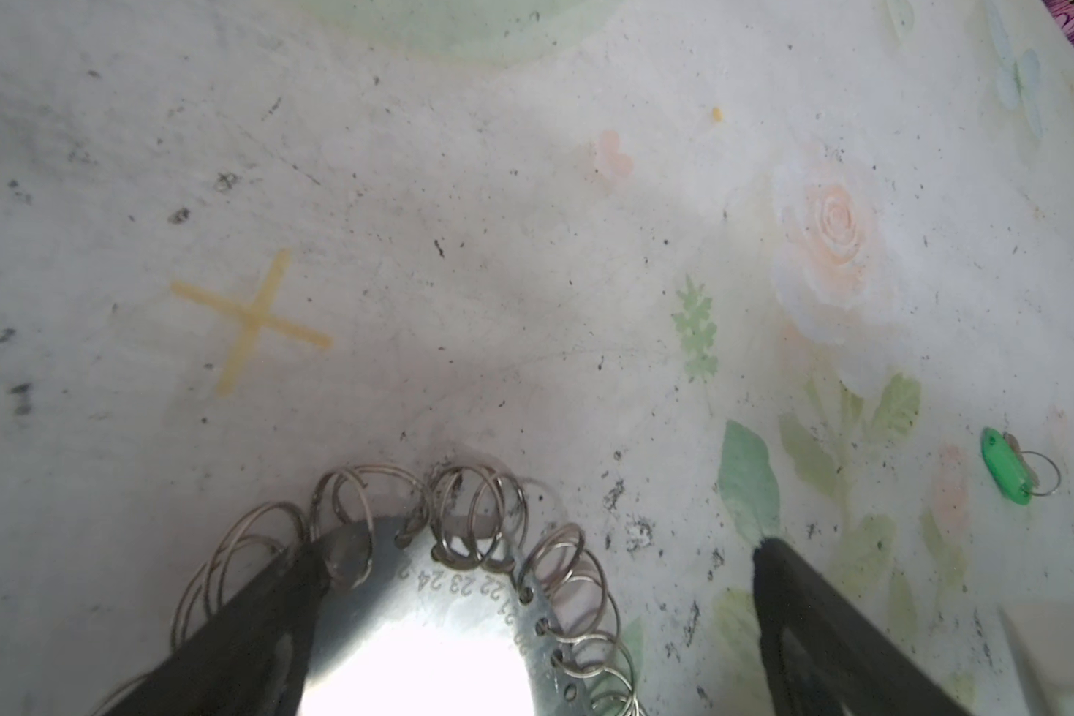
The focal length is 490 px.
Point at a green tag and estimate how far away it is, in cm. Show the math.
Location: (1007, 464)
Endpoints: (985, 429), (1028, 502)
Span in the image = √((1028 - 985)² + (502 - 429)²) = 85 px
Physical span ≈ 5.0 cm
Depth = focal length × physical span / span in the image = 490 × 5.0 / 85 = 28.8 cm
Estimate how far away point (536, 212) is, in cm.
15.2
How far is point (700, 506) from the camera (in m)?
0.172
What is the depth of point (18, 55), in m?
0.097
